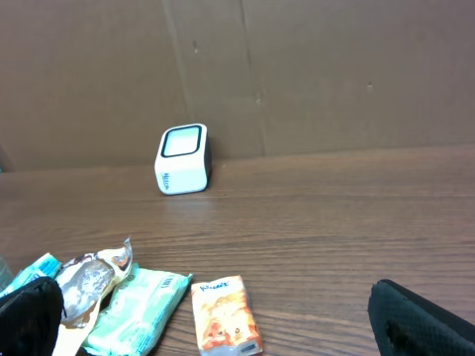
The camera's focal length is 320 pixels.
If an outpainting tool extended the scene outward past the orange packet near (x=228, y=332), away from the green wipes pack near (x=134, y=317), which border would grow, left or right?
right
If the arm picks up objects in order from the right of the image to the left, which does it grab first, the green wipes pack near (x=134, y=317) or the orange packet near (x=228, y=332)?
the orange packet
